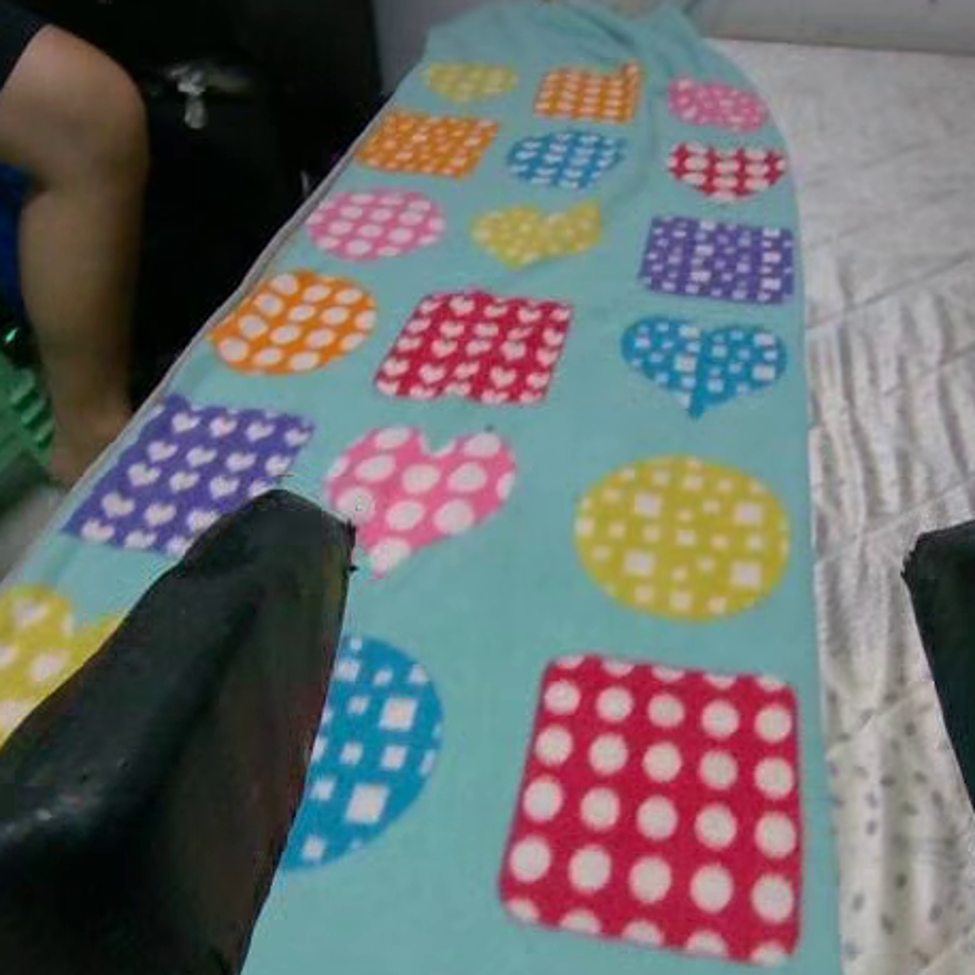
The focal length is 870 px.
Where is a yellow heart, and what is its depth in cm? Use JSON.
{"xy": [524, 235], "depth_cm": 78.7}
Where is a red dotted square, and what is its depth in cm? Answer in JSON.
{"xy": [656, 820], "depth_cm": 41.0}
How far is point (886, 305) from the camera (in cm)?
72.2
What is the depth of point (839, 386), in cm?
64.2
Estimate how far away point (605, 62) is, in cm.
105.6
